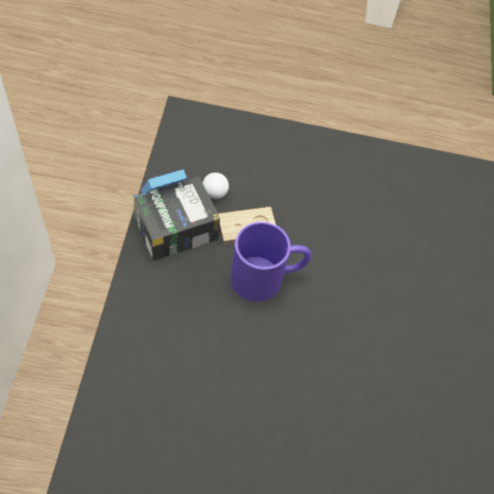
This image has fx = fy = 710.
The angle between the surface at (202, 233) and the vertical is 0°.
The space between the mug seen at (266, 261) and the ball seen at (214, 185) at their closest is 105 mm.
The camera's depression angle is 59°.
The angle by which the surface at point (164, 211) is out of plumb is 90°.
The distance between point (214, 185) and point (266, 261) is 141 mm.
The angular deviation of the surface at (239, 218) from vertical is 89°.
